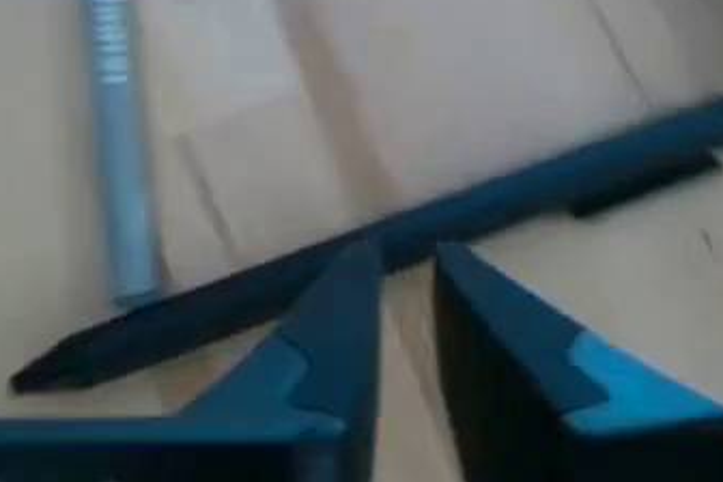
<question>How far off is the grey crayon from the fingertips in each gripper direction in inches?</question>
<answer>2.2 inches left / 0.8 inches up / 1.2 inches forward</answer>
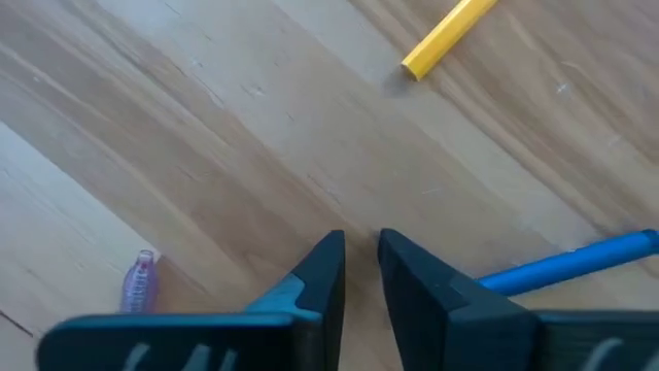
<question>How far off is the blue stick from the fingertips in each gripper direction in inches?</question>
<answer>2.3 inches right / 0.0 inches down / 0.4 inches back</answer>
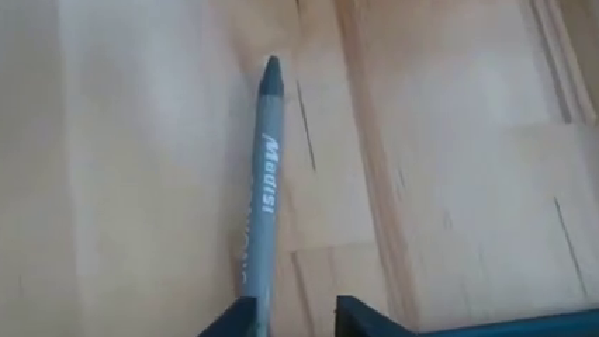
<question>How far off is the dark pen at (561, 329) from the fingertips in each gripper direction in inches?</question>
<answer>3.0 inches right / 0.6 inches down / 0.6 inches forward</answer>
